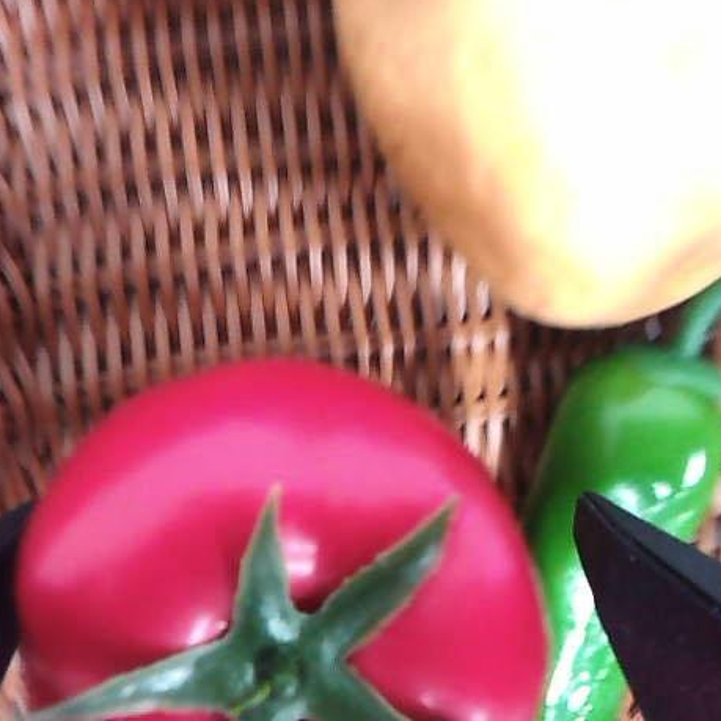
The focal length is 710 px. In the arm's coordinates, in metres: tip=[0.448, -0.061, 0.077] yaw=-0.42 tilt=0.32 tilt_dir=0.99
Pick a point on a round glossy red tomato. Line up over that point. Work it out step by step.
Round glossy red tomato: at (270, 555)
Spot straight below the gripper: (320, 516)
Gap right in the image ≈ -0.007 m
Gap up in the image ≈ 0.004 m
Image right, in the arm's axes = (cos(yaw), sin(yaw)) = (cos(-0.42), sin(-0.42)) = (0.913, -0.408)
Image up, in the arm's axes = (-sin(yaw), cos(yaw)) = (0.408, 0.913)
Move = gap right · image right + gap up · image up = -0.007 · (0.913, -0.408) + 0.004 · (0.408, 0.913) = (-0.005, 0.007) m
Goal = tip + move = (0.448, -0.061) + (-0.005, 0.007) = (0.443, -0.054) m
Length of the move = √((-0.005)² + 0.007²) = 0.009 m
Lined up already (within 0.02 m)? 0.009 < 0.02, so yes
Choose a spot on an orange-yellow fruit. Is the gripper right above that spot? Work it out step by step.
Orange-yellow fruit: at (569, 126)
Spot straight below the gripper: (320, 516)
Gap right in the image ≈ 0.037 m
Gap up in the image ≈ 0.062 m
Image right, in the arm's axes = (cos(yaw), sin(yaw)) = (cos(-0.42), sin(-0.42)) = (0.913, -0.408)
Image up, in the arm's axes = (-sin(yaw), cos(yaw)) = (0.408, 0.913)
Move = gap right · image right + gap up · image up = 0.037 · (0.913, -0.408) + 0.062 · (0.408, 0.913) = (0.059, 0.042) m
Goal = tip + move = (0.448, -0.061) + (0.059, 0.042) = (0.507, -0.019) m
Length of the move = √(0.059² + 0.042²) = 0.072 m
Lined up (within 0.02 m)? 0.072 ≥ 0.02, so no
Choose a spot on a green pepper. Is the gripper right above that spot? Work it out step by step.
Green pepper: at (627, 484)
Spot straight below the gripper: (320, 516)
Gap right in the image ≈ 0.058 m
Gap up in the image ≈ 0.002 m
Image right, in the arm's axes = (cos(yaw), sin(yaw)) = (cos(-0.42), sin(-0.42)) = (0.913, -0.408)
Image up, in the arm's axes = (-sin(yaw), cos(yaw)) = (0.408, 0.913)
Move = gap right · image right + gap up · image up = 0.058 · (0.913, -0.408) + 0.002 · (0.408, 0.913) = (0.054, -0.022) m
Goal = tip + move = (0.448, -0.061) + (0.054, -0.022) = (0.502, -0.083) m
Length of the move = √(0.054² + (-0.022)²) = 0.058 m
Lined up (within 0.02 m)? 0.058 ≥ 0.02, so no
